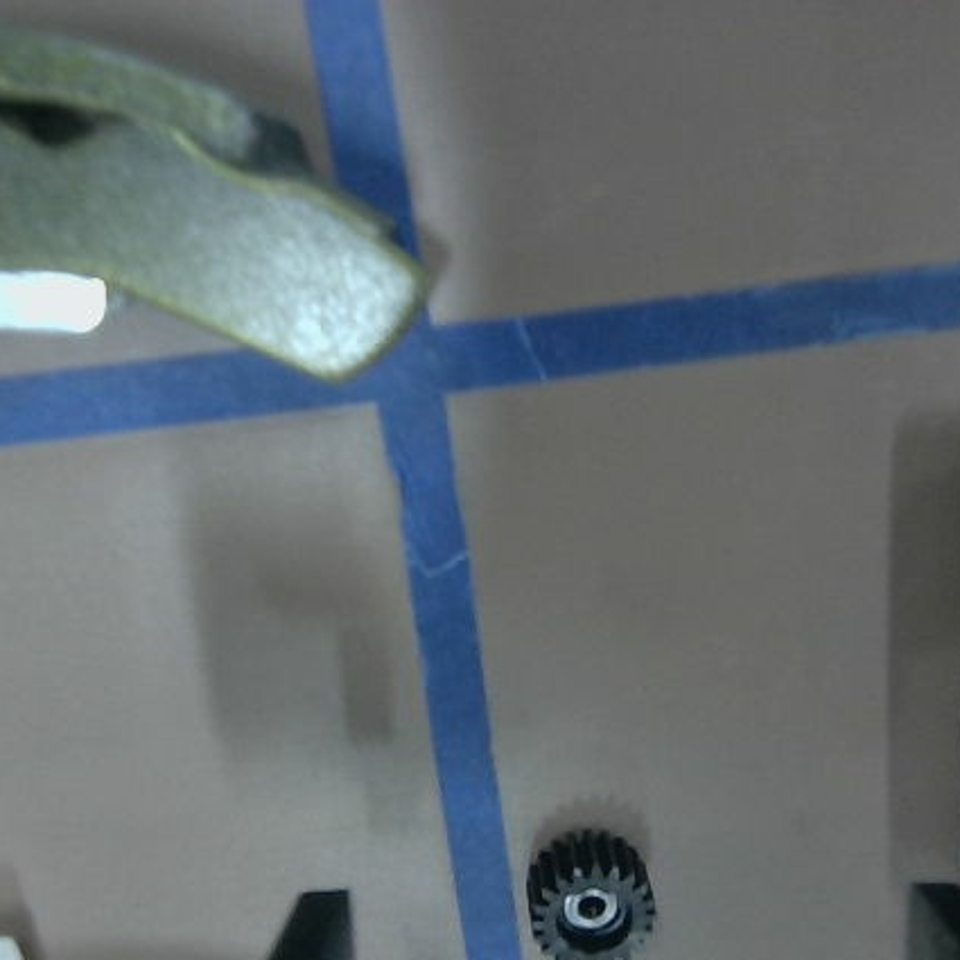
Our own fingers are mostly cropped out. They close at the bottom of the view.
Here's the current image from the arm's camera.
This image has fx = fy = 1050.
The thin black gear at 590,891: how far in front of the fingers, along the direction the hand points? Measure in inches. 0.8 inches.
Could you work out how far sideways the hand has to go to line up with the thin black gear at 590,891? Measure in inches. Left by 0.2 inches.
